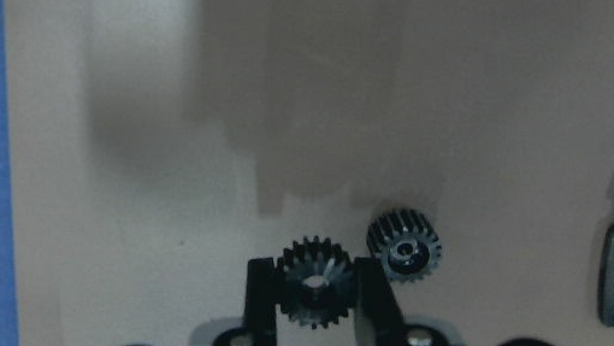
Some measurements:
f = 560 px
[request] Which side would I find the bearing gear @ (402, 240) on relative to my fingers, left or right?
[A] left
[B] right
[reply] B
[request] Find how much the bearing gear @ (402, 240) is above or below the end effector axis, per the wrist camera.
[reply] up: 1.0 cm
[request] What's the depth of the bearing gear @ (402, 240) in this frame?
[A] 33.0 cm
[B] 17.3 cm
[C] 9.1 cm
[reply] B
